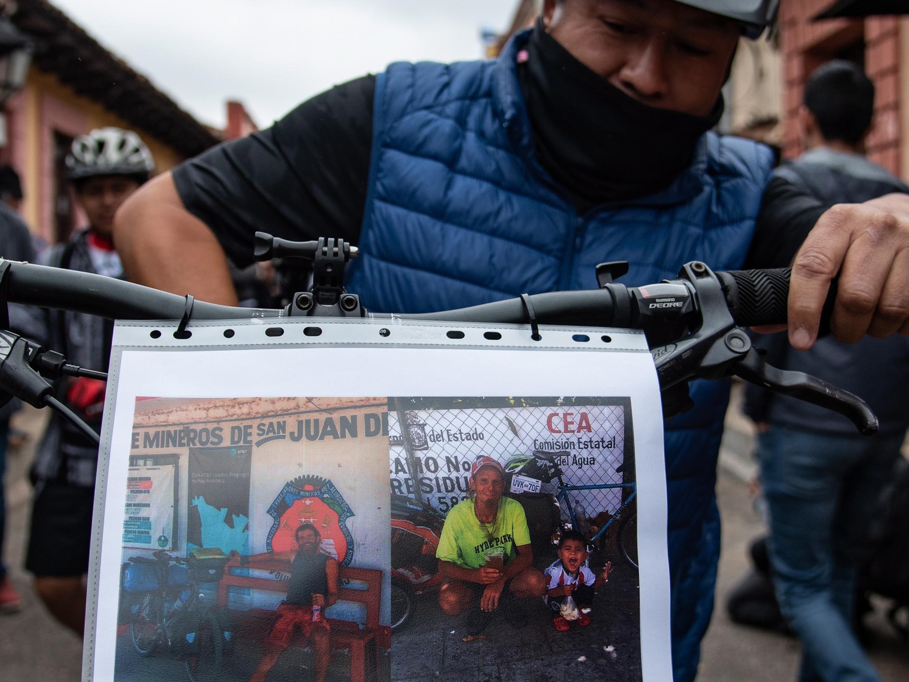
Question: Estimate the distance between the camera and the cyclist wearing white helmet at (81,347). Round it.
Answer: 10 feet.

